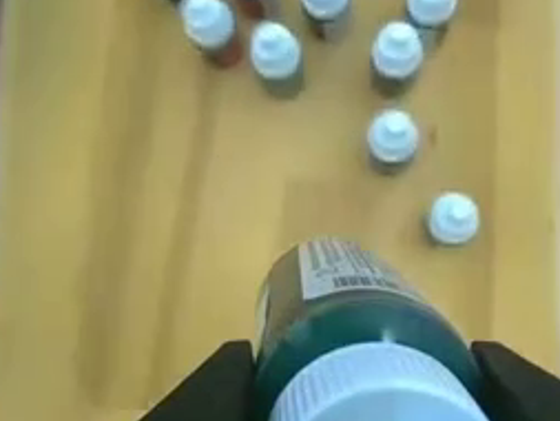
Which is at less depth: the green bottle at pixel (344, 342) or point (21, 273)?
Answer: The green bottle at pixel (344, 342)
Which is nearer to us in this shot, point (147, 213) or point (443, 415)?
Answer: Point (443, 415)
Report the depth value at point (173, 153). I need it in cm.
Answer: 31.0cm
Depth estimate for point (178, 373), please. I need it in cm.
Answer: 29.7cm
